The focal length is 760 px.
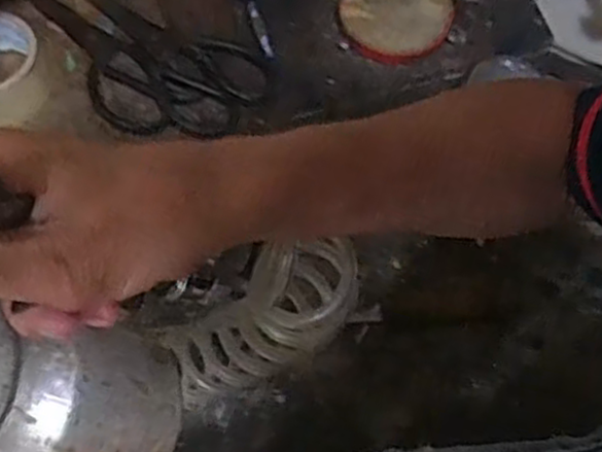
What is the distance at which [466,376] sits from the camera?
30.31 inches

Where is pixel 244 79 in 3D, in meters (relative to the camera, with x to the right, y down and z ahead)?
(-0.050, -0.131, 0.681)

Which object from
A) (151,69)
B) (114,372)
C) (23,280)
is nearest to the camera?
(23,280)

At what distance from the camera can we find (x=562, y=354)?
782mm

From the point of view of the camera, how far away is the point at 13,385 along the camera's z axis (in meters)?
0.31

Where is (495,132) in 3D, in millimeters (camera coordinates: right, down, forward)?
(91, -44, 355)

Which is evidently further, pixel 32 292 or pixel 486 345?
pixel 486 345

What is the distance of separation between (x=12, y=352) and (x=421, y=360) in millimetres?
521

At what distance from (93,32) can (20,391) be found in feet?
1.51

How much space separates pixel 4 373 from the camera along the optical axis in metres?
0.31

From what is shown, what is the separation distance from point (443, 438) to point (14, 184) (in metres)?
0.59

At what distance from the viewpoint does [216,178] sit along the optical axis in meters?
0.28

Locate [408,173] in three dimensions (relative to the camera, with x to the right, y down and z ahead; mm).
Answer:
(46, -23, 326)

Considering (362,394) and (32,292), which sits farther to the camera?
(362,394)

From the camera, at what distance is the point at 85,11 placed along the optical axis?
71.5 centimetres

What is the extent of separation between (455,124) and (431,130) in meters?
0.01

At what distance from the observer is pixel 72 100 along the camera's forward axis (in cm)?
67.5

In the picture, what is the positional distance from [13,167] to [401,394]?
0.57 metres

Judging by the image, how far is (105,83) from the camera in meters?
0.68

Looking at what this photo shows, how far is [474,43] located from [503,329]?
292 millimetres

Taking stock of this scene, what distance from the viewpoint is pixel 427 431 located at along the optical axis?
75.7 cm

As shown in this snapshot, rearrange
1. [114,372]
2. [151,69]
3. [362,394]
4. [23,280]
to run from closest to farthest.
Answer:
[23,280]
[114,372]
[151,69]
[362,394]

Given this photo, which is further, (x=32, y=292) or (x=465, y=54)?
(x=465, y=54)
